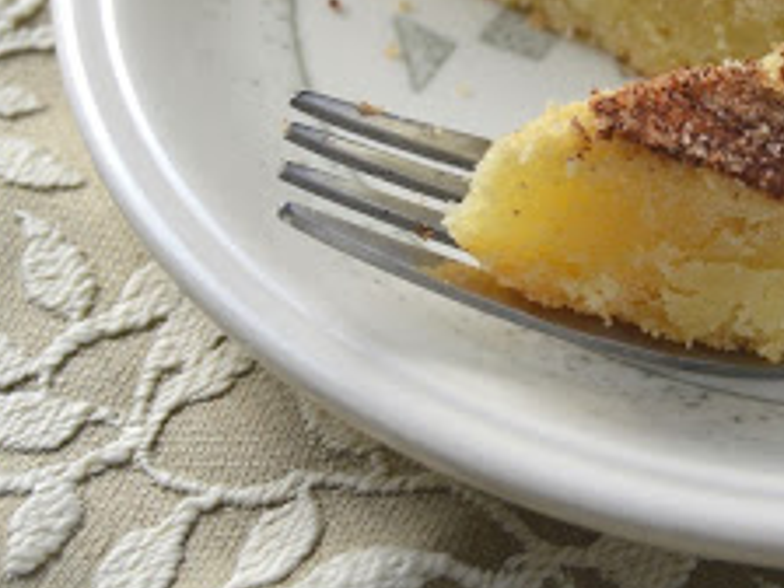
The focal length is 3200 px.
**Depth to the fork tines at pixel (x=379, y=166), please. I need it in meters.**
I'd estimate 0.326 m.

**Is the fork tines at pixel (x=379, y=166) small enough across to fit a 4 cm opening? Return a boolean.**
True

